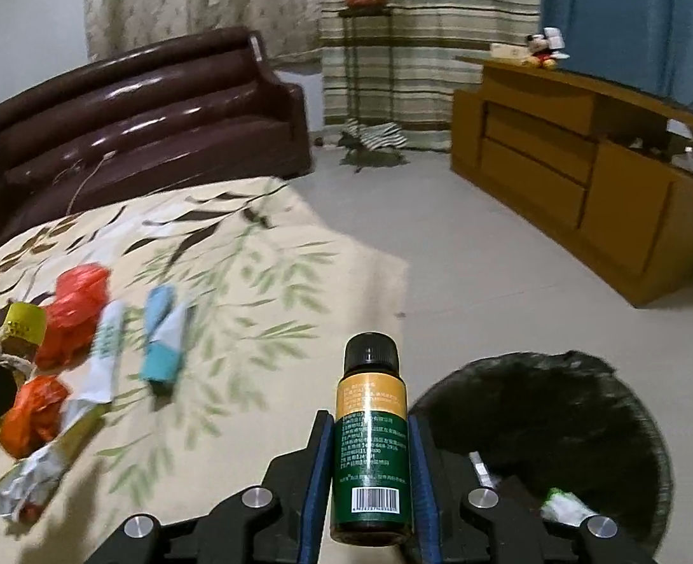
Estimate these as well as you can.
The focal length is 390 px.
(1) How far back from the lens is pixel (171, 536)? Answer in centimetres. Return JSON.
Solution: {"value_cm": 6.2}
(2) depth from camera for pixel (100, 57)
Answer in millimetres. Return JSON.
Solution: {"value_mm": 1907}
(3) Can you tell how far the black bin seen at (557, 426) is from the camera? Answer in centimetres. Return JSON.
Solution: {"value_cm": 31.9}
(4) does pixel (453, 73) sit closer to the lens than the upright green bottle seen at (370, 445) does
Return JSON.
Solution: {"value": false}
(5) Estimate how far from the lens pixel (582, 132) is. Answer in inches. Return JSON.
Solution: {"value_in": 43.7}
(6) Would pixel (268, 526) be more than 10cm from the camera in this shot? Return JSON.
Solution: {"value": false}
